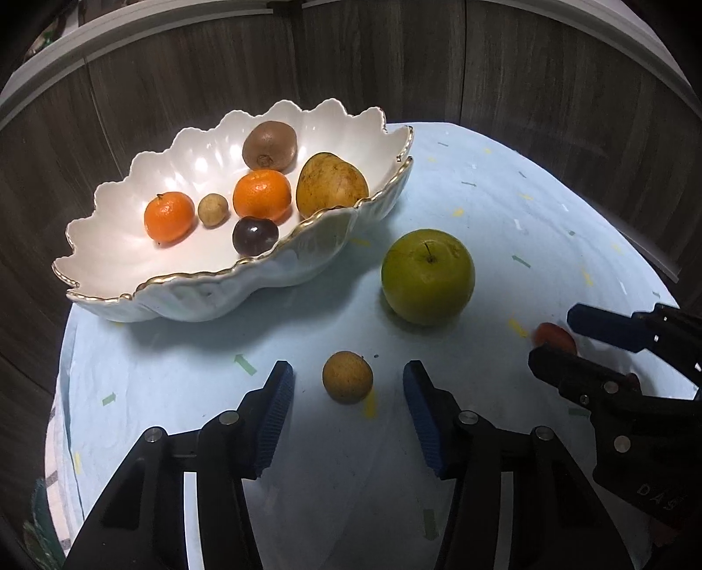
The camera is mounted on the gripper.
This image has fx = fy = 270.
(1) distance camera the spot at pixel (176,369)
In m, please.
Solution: 0.127
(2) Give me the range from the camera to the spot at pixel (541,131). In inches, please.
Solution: 11.8
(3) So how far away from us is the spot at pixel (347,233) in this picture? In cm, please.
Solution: 12.1
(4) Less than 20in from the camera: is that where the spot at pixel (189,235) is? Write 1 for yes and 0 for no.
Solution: 1
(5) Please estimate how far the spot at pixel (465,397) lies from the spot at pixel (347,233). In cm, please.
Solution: 9.5
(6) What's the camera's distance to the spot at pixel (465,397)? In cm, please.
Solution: 11.4
